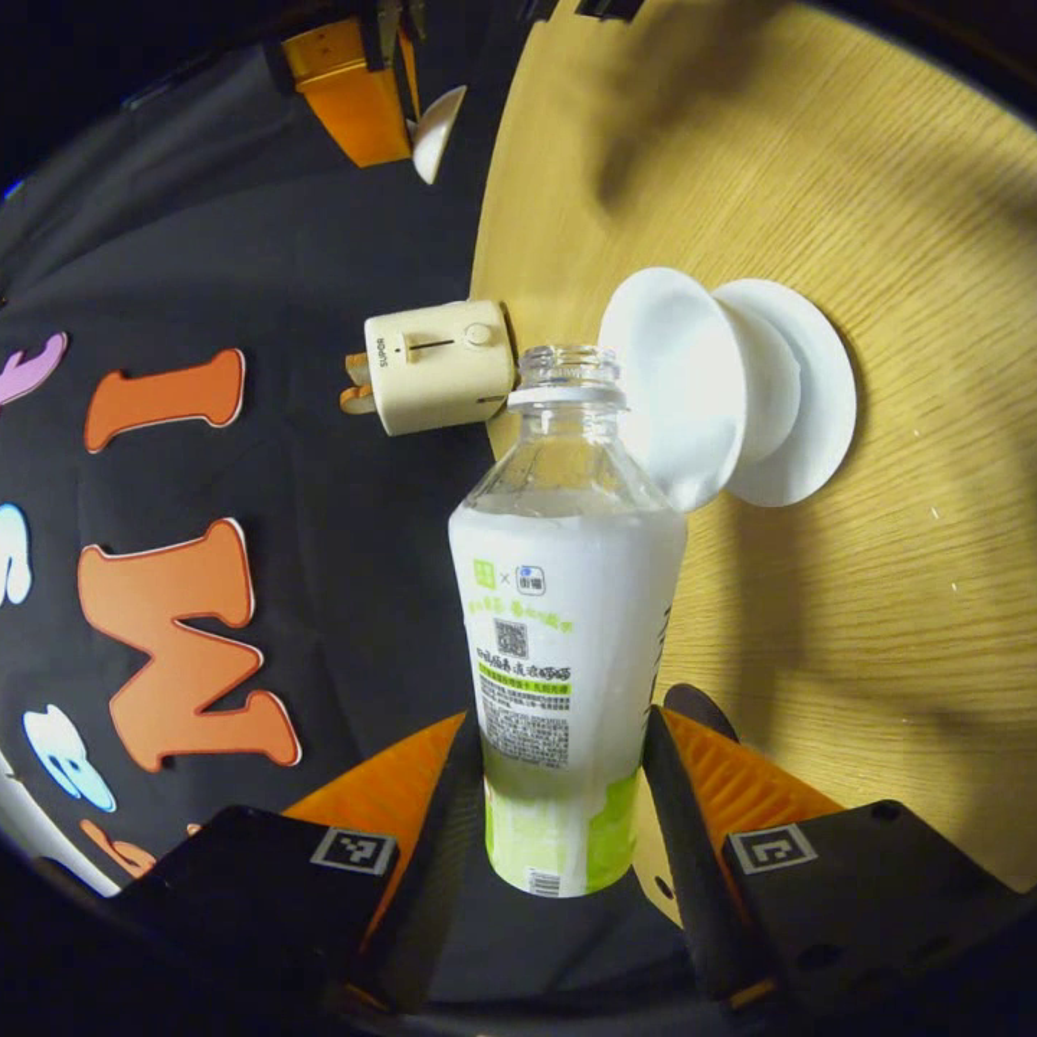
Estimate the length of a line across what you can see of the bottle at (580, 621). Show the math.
Actual span ≈ 4.7 cm
Endpoints: (465, 621), (667, 621)
Apparent span = 667 - 465 = 202 px
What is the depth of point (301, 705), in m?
0.47
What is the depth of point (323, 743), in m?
0.46
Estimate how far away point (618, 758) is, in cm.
10.9
